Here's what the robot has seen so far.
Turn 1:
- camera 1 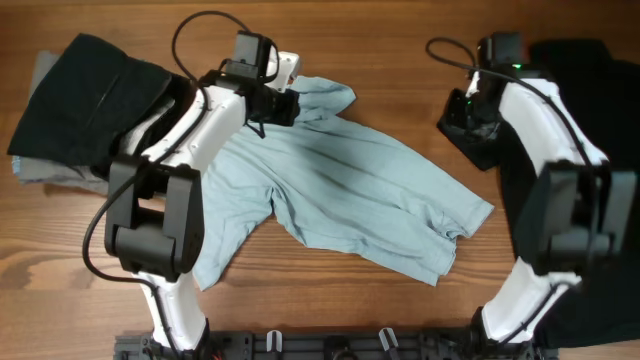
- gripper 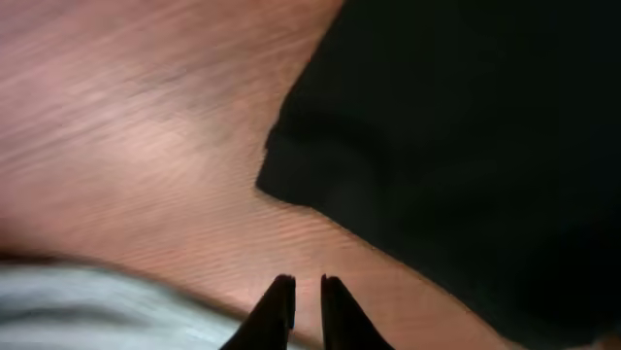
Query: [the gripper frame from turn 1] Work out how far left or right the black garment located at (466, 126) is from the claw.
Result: My estimate is 5.8 centimetres to the right.
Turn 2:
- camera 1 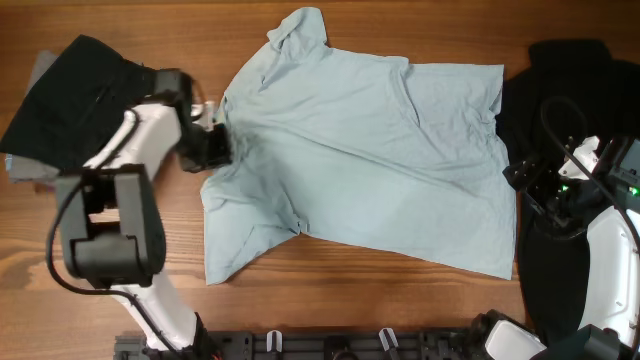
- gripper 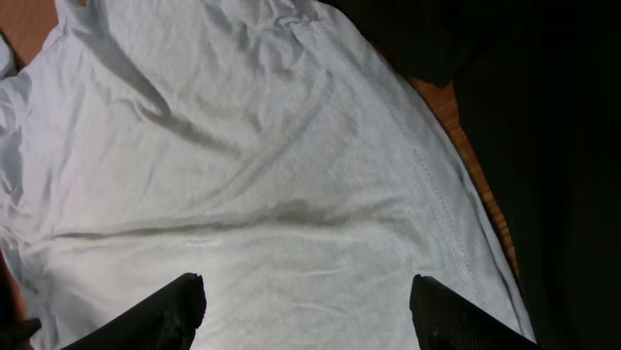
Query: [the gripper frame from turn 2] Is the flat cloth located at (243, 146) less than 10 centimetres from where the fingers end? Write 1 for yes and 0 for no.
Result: 0
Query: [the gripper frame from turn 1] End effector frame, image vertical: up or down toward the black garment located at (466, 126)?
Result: Up.
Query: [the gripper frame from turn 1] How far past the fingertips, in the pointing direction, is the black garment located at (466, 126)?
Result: The black garment located at (466, 126) is 4.1 centimetres ahead.
